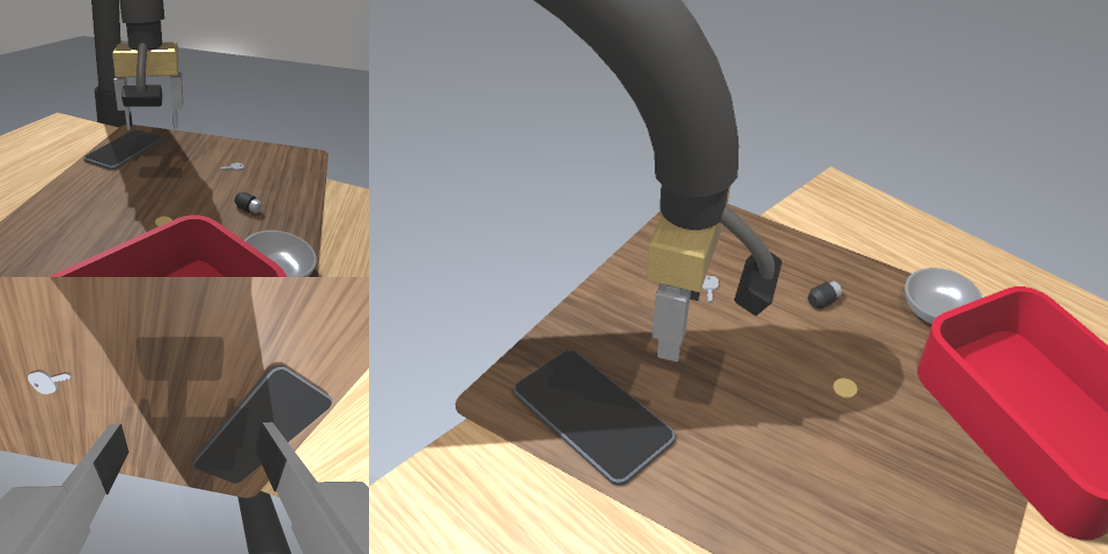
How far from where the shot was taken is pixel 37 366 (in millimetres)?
161

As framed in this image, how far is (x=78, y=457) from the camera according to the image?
23.5cm

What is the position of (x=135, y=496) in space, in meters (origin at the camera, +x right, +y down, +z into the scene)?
(-0.548, 0.915, 1.981)

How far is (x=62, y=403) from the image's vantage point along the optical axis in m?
0.18

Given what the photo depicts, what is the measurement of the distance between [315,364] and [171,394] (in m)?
0.14

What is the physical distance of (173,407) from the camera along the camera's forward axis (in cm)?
17.4

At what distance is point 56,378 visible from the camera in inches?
6.43

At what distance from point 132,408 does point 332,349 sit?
7.66 inches

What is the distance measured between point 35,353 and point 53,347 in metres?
0.02

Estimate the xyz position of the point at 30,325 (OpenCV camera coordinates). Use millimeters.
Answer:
(-125, -75, 140)

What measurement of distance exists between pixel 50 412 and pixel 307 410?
0.27 meters

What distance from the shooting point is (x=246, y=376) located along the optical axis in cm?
14.7

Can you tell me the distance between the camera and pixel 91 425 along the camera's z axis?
0.652ft

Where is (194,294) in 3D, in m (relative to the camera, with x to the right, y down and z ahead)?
(0.008, -0.090, 0.114)

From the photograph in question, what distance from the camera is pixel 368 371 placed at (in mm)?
133

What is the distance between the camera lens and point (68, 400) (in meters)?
0.18
